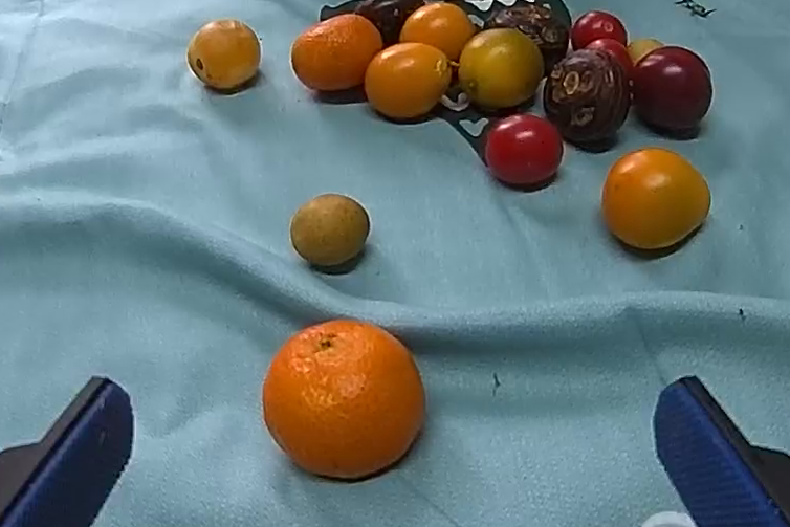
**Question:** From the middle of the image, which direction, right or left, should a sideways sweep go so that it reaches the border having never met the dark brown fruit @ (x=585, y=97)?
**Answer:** left

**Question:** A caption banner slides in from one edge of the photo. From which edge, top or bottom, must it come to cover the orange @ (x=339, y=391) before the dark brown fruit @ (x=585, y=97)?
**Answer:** bottom

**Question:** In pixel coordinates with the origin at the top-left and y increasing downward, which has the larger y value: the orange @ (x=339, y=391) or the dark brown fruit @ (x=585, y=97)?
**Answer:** the orange

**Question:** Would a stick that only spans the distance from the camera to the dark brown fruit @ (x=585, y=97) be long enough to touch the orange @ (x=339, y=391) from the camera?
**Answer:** yes

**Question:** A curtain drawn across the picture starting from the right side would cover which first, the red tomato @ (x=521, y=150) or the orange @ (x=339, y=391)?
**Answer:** the red tomato

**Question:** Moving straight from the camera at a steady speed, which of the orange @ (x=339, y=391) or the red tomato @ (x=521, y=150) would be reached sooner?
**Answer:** the orange

